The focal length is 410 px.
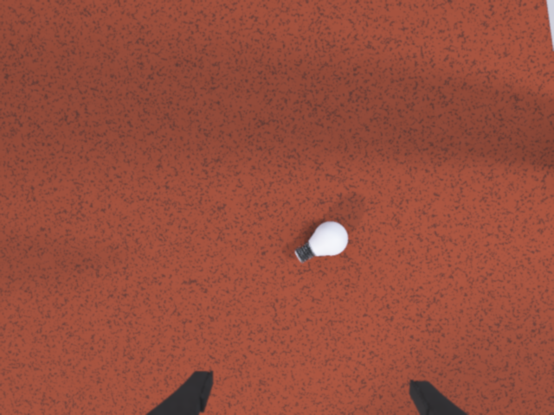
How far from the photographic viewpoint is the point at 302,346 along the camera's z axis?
0.362 metres

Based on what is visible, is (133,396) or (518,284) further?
(133,396)

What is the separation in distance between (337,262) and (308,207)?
0.053 meters

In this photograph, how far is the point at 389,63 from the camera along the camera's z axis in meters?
0.336

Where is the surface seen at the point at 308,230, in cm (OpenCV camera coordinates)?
(2.7, 2.0, 35.2)

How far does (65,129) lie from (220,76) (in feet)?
0.469

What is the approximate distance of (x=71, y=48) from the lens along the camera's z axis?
35.2 centimetres

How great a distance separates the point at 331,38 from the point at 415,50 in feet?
0.224

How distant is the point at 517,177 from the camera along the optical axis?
0.337m

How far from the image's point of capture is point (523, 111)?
33.2 cm

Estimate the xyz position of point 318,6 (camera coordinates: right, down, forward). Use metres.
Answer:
(0.034, -0.163, 0.335)

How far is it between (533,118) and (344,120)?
0.150 meters

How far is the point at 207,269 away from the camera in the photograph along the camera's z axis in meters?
0.361

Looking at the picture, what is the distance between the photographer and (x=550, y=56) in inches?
12.88

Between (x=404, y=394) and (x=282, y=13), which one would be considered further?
(x=404, y=394)

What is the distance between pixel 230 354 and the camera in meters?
0.367

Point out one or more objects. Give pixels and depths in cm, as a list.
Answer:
- bulb (324, 242): 32.6 cm
